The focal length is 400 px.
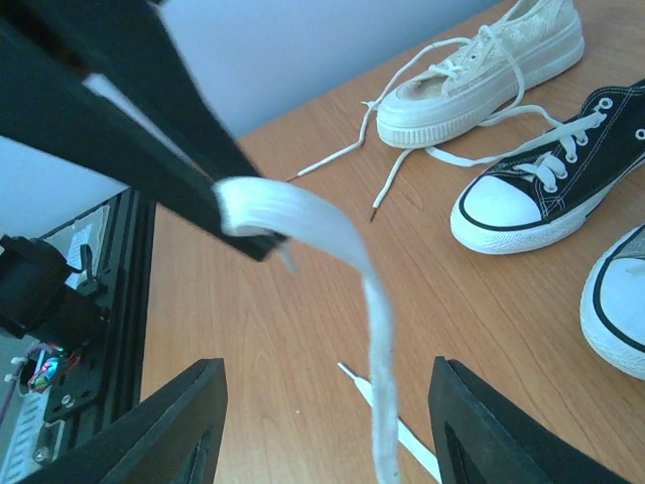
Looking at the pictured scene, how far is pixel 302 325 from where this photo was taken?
0.36 m

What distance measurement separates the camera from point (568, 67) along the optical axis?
16.89 inches

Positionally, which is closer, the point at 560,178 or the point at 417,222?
the point at 560,178

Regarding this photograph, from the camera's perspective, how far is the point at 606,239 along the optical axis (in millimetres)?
299

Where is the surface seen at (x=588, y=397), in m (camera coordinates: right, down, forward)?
(0.164, 0.097, 0.241)

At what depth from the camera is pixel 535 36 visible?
0.40 m

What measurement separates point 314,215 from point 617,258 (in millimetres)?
261

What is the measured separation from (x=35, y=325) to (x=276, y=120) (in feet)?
1.38

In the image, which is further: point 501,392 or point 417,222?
point 417,222

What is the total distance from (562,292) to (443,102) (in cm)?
22.1

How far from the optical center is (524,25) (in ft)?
1.33

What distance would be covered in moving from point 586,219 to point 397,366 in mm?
187

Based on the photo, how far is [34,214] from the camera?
67.8cm

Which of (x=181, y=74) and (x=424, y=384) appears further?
(x=424, y=384)

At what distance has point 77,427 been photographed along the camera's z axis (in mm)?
381

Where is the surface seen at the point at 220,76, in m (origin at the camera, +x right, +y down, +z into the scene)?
(-0.159, -0.255, 0.608)

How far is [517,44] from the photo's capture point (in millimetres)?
403
